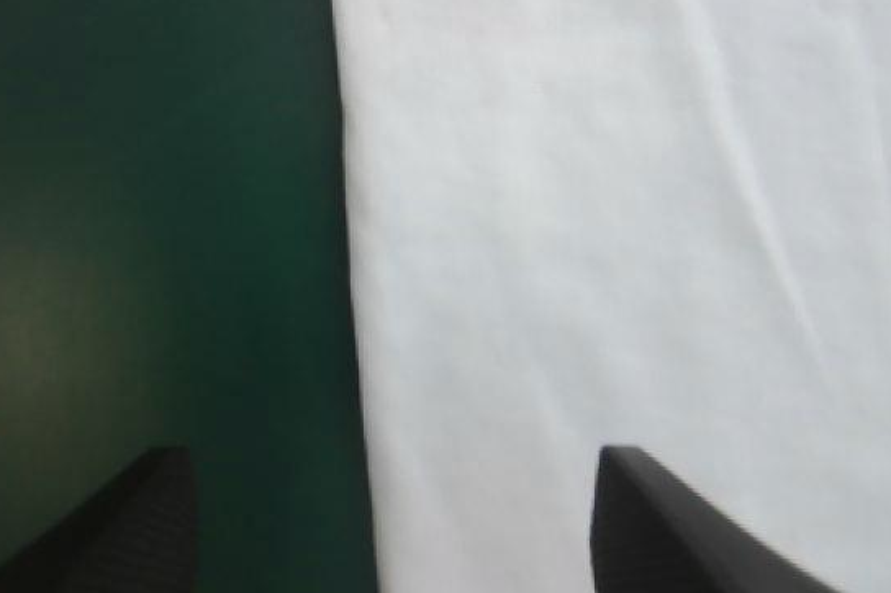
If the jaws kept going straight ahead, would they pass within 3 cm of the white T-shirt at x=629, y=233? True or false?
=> False
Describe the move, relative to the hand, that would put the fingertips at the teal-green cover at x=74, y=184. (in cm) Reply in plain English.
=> Approximately 6.7 cm to the left, 3.3 cm up and 6.5 cm forward.
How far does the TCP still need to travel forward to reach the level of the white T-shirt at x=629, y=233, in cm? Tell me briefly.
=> Still 6.6 cm.
